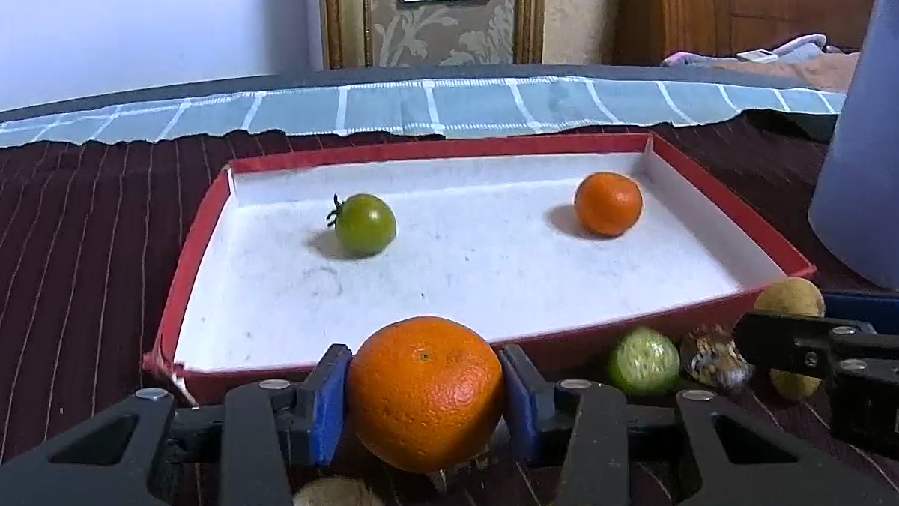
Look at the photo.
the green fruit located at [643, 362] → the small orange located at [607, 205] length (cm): 13.1
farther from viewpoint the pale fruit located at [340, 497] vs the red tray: red tray
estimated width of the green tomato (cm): 3.6
